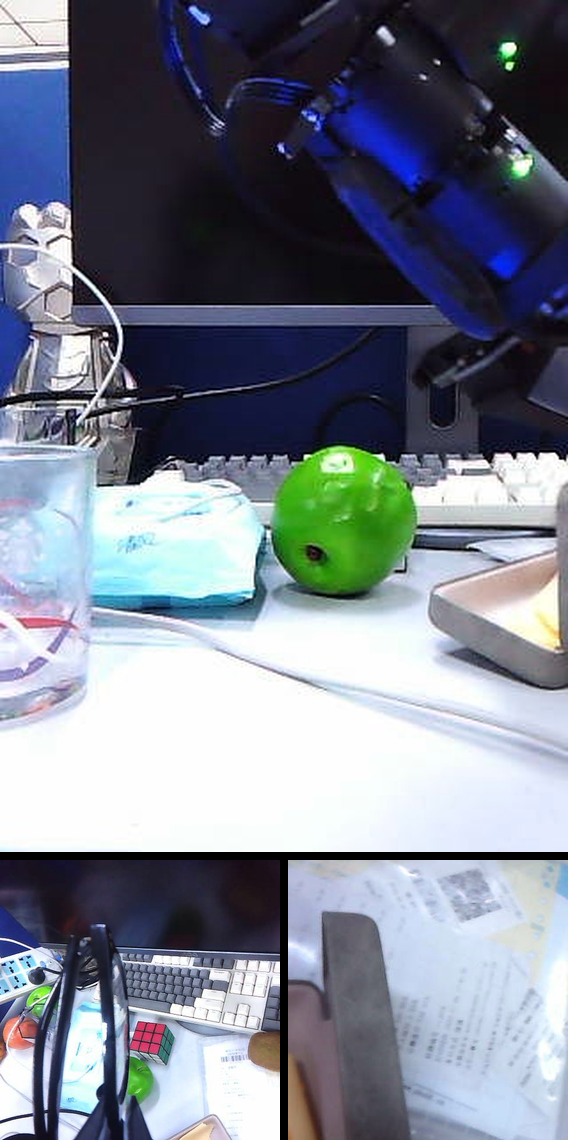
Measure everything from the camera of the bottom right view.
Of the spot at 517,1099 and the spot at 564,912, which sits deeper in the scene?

The spot at 564,912.

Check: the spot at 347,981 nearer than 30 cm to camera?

Yes.

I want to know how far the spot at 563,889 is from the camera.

~23.8 cm.

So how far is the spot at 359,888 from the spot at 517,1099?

~13.5 cm.

